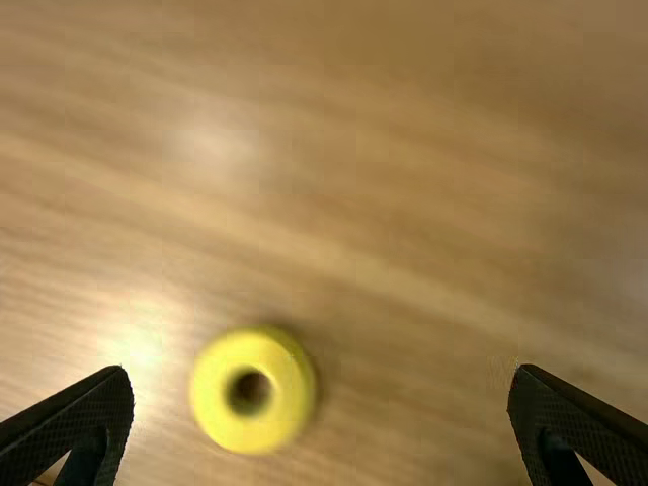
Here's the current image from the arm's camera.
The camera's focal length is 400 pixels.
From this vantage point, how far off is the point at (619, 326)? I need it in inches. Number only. 6.5
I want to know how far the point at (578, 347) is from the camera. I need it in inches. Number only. 6.5
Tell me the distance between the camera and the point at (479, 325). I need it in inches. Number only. 6.6
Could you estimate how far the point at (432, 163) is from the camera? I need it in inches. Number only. 7.0
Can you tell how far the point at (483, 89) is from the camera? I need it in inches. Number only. 7.2
